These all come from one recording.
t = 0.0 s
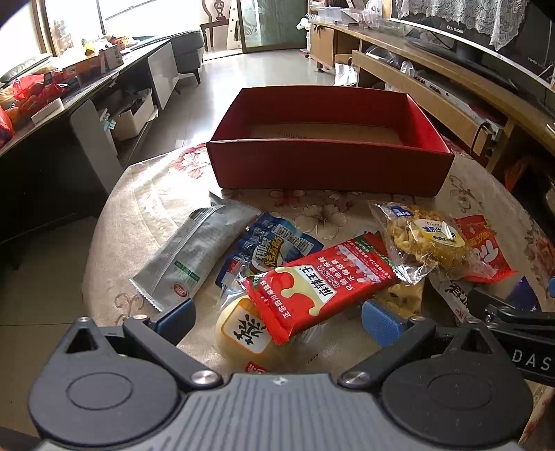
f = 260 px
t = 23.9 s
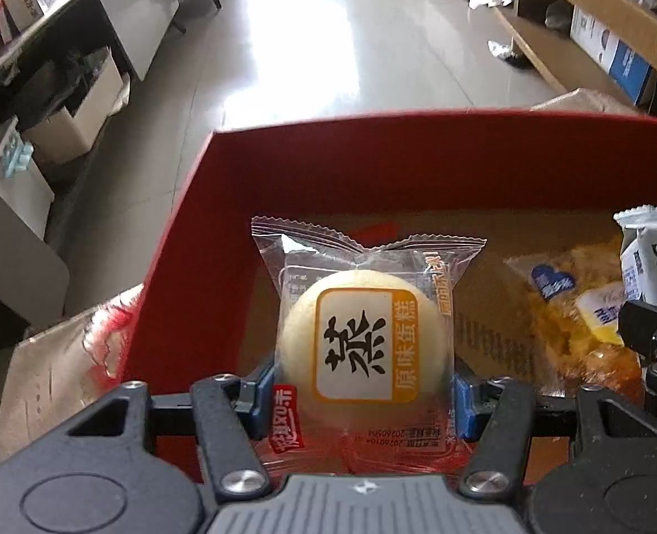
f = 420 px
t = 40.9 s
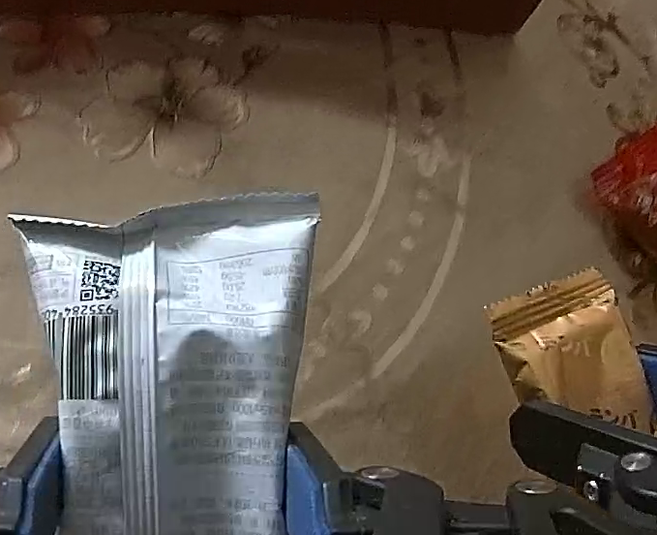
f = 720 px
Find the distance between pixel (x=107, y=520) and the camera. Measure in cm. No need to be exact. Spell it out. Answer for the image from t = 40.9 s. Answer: Thirteen centimetres
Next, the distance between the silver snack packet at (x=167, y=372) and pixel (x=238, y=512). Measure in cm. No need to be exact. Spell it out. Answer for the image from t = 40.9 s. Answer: Three centimetres
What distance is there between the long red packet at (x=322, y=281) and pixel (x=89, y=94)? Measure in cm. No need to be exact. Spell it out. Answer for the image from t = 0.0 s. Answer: Sixty-four centimetres
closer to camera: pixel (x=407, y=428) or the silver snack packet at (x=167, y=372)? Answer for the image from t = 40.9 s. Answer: The silver snack packet at (x=167, y=372)
